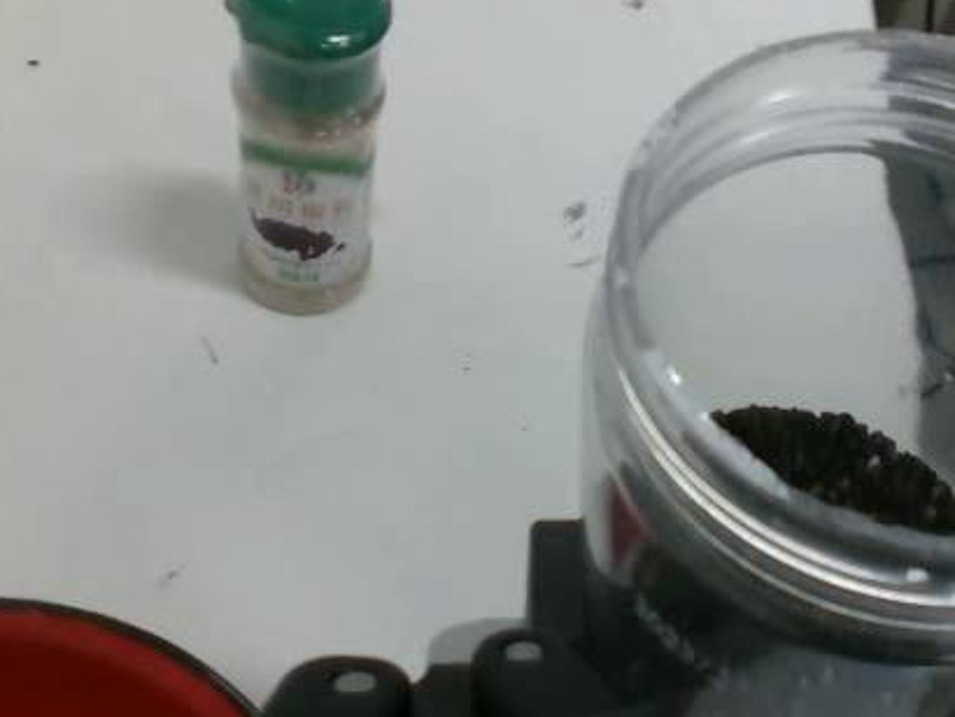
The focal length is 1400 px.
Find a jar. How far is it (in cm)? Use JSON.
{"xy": [313, 10], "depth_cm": 32.6}
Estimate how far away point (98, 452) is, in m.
0.374
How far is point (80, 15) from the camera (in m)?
0.455
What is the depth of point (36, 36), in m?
0.448
